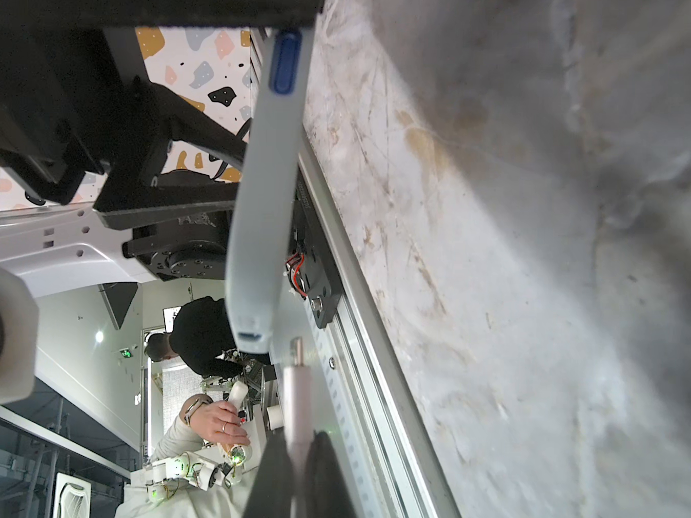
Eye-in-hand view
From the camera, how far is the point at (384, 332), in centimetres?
The camera is 22.7 cm from the point at (384, 332).
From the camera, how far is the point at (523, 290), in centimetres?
The camera is 11.8 cm from the point at (523, 290).
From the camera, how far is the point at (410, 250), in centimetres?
The camera is 17.5 cm from the point at (410, 250).
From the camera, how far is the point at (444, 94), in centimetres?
The camera is 13.8 cm from the point at (444, 94).
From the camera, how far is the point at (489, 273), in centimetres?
The camera is 13.0 cm from the point at (489, 273).
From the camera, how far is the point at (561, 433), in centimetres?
The camera is 11.3 cm from the point at (561, 433).
